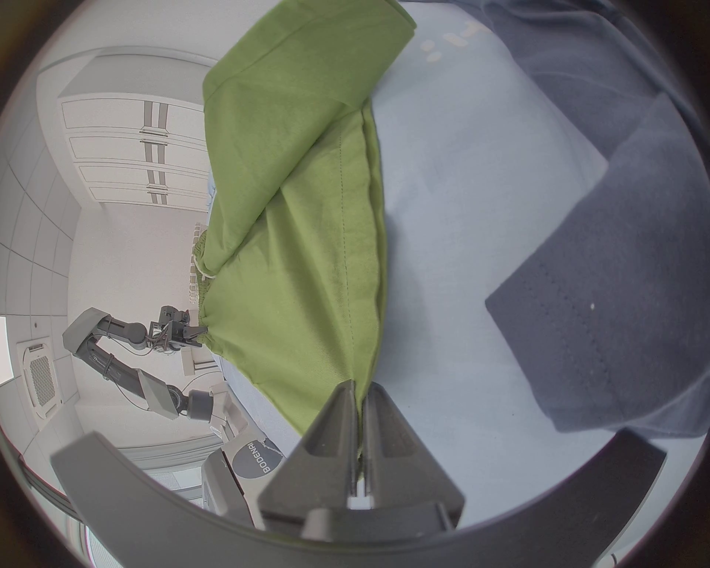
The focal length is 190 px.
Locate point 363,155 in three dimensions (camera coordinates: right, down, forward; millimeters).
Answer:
(5, -70, 93)

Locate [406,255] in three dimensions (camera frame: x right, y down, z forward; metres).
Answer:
(0.023, -0.013, 0.083)

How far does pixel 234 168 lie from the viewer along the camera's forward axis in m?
0.127

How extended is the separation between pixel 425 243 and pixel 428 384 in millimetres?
60

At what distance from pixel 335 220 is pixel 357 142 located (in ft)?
0.158

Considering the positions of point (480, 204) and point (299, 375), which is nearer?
point (480, 204)

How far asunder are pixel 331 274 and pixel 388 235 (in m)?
0.038

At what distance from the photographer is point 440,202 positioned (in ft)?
0.235

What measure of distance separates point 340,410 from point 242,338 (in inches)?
7.02

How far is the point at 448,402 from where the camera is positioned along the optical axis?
67 millimetres

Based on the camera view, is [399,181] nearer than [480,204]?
No

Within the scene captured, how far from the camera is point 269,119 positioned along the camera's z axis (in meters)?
0.099

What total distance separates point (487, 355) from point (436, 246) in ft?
0.152

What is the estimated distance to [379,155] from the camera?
0.300 ft

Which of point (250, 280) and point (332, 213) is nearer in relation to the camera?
point (332, 213)

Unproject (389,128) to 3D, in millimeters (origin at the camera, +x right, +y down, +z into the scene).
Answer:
(20, -86, 88)

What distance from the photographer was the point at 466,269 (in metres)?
0.065

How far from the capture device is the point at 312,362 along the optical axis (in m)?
0.118

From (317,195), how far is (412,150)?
0.210 feet

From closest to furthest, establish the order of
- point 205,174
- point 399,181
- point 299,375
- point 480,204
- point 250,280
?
point 480,204
point 399,181
point 299,375
point 250,280
point 205,174

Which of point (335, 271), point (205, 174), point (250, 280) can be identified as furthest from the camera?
point (205, 174)

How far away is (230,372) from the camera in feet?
1.175

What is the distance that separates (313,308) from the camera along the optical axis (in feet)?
0.389
